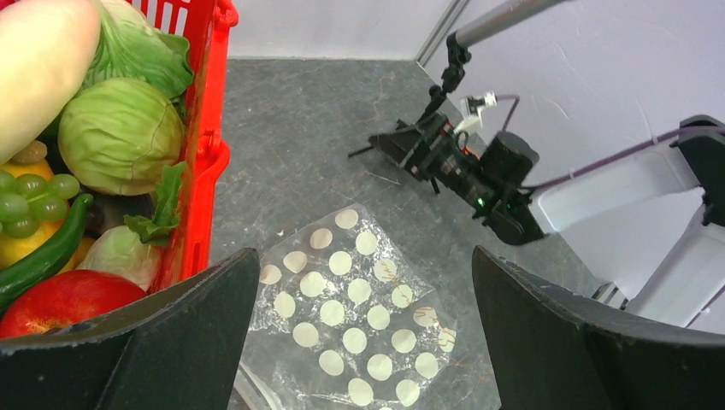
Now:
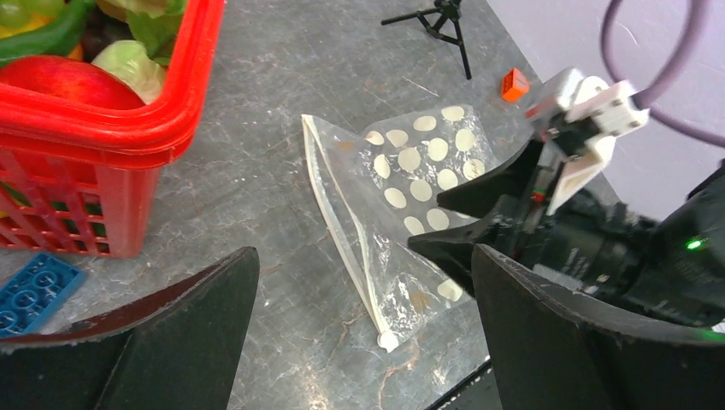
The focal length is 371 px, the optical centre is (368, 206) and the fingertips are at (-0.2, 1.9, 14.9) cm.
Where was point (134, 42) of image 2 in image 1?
[129, 230]
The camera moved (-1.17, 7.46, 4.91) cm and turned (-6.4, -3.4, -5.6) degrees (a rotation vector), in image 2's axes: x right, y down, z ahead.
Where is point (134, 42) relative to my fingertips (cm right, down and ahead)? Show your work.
Same point in image 1: (129, 230)
Lens distortion: small
Without the rotation = (129, 230) rotated by (6.4, 3.4, 5.6) degrees = (159, 167)
Shift in y = 167 - 42 = 125 px
Pixels from centre = 167 - 206 = -39 px
Depth = (focal length × move down - pixels from centre × move ahead) / shift = (371 × 7.46 - (-39) × 4.91) / 125 = (2767.66 - (-191.49)) / 125 = 2959.15 / 125 = 23.7 cm
Right of the camera ≈ -15.1 cm
Down from the camera ≈ -10.6 cm
Offset = (right, down, depth) - fingertips = (-15.1, -10.6, 23.7) - (-0.2, 1.9, 14.9) = (-14.9, -12.5, 8.8) cm
Between the fingers? no
